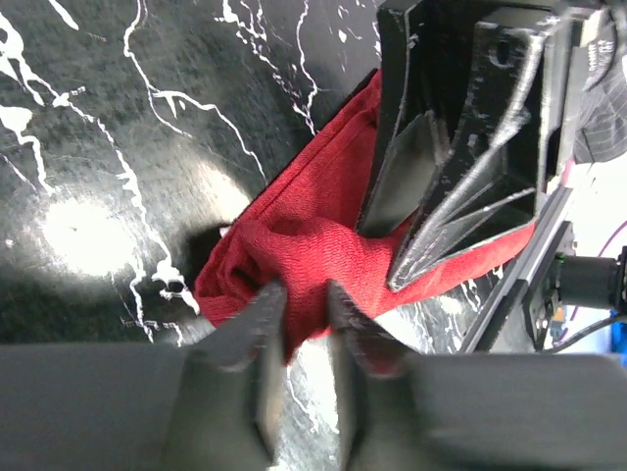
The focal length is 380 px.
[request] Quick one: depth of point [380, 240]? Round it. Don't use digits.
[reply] Nineteen centimetres.
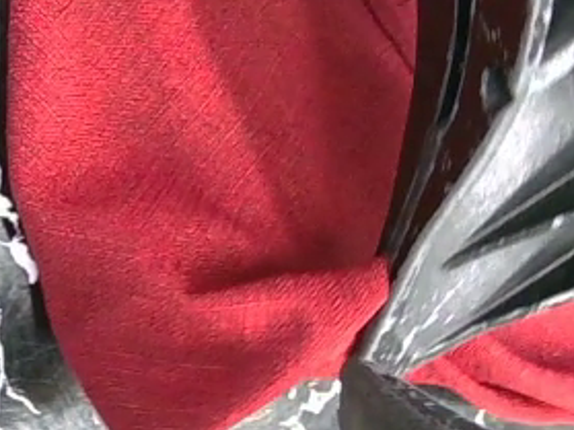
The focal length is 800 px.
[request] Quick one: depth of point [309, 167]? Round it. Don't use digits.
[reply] Twenty-two centimetres.
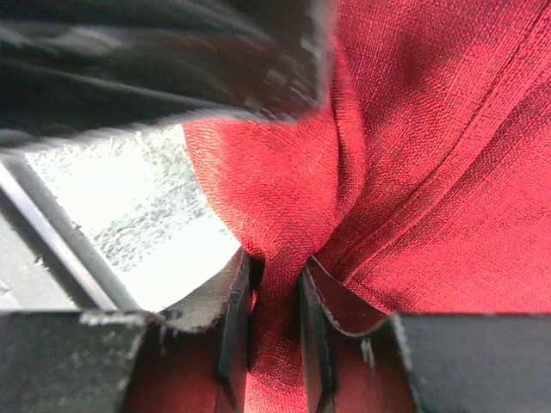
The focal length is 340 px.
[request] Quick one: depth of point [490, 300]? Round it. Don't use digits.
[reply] Fifteen centimetres.
